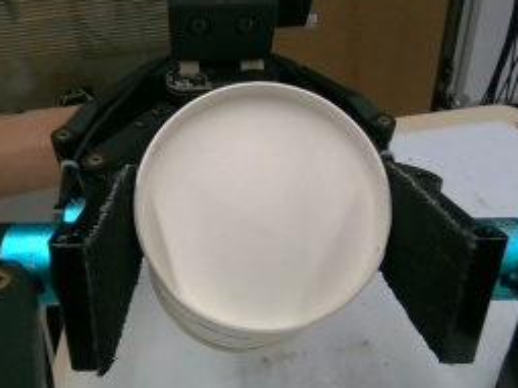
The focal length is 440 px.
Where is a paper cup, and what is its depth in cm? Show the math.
Pixel: (263, 206)
Edge pixels: (226, 87), (300, 330)
Apparent size = √((300 − 226)² + (330 − 87)²) = 254 px
Real size ≈ 5.7 cm
Distance = focal length × real size / apparent size = 440 × 5.7 / 254 = 9.9 cm
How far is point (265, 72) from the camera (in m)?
0.200
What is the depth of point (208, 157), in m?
0.102
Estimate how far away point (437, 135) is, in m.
0.548
